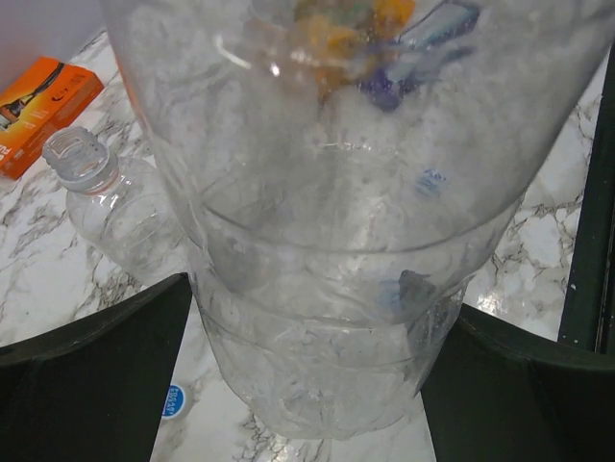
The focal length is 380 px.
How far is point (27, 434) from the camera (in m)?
0.066
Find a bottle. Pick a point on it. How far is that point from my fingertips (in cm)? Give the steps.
Where the fingertips would meet: pixel (293, 283), depth ≈ 14.9 cm
Bottle: pixel (118, 207), depth ≈ 22.2 cm
Forward = object depth - fingertip depth = 22.2 - 14.9 = 7.3 cm
Right of the fingertips ≈ -10.7 cm
Down from the fingertips ≈ -3.5 cm
Straight-line distance = √(forward² + right² + down²) = √(7.3² + (-10.7)² + (-3.5)²) = 13.4 cm
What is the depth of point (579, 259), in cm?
36.1
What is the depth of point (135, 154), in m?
0.462
